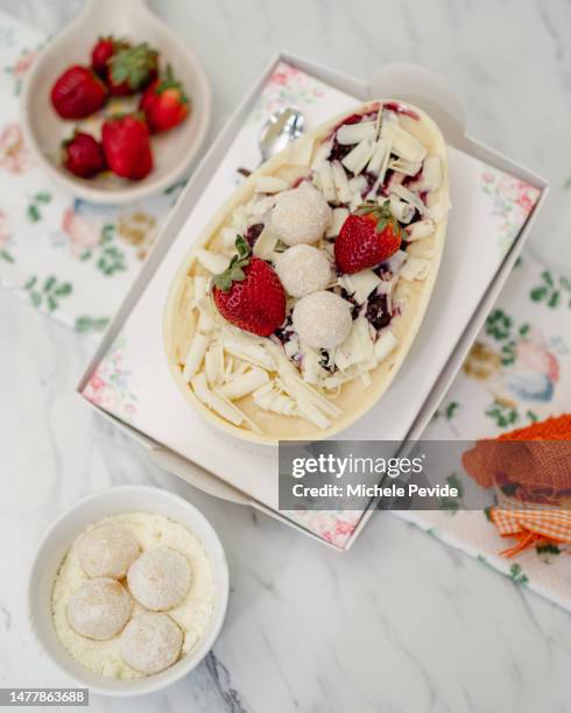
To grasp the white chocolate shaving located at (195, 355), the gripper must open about 0.3 inches.
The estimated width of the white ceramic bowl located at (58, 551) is 4.3 inches.
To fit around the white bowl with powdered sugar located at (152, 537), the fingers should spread 4.2 inches.
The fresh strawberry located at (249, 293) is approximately 1.3 inches in width.
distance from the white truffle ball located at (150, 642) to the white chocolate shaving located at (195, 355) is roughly 5.7 inches
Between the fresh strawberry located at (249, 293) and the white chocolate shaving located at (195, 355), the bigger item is the fresh strawberry.
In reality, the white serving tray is 7.0 inches wide.
